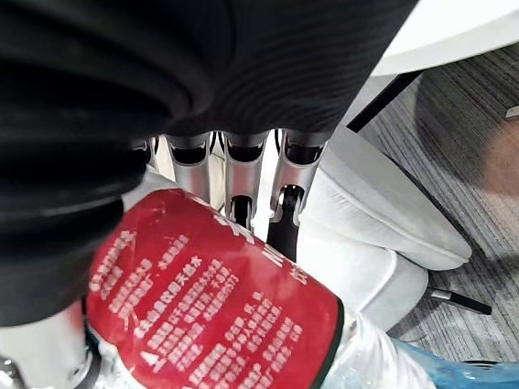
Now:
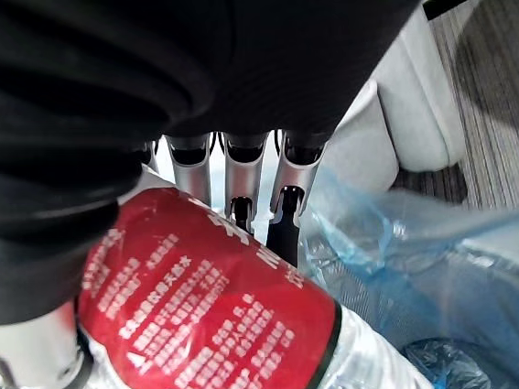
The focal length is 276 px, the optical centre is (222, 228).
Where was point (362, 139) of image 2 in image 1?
[393, 280]
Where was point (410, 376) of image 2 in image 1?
on the gripper
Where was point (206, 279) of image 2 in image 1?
moved
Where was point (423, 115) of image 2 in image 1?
[426, 255]
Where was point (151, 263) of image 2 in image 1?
moved
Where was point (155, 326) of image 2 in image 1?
moved
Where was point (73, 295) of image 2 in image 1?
on the gripper
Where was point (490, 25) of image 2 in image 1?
[436, 106]
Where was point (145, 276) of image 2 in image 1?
moved
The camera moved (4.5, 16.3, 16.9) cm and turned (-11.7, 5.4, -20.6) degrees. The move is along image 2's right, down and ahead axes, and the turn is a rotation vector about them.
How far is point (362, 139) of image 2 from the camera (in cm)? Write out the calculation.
In image 1: (393, 280)
Lens distortion: small
Without the rotation = (393, 280) rotated by (11.7, -5.4, 20.6) degrees = (337, 271)
Shift in y = 271 − 139 = 132 px
Pixels from centre = 271 − 228 = 43 px
Depth = (focal length × move down − pixels from centre × move ahead) / shift = (276 × 16.3 − 43 × 16.9) / 132 = (4498.8 − 726.7) / 132 = 3772.1 / 132 = 28.6 cm
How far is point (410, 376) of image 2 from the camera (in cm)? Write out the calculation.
In image 1: it moves with the camera, so can't triangulate
Depth by eye ≈ 8.3 cm
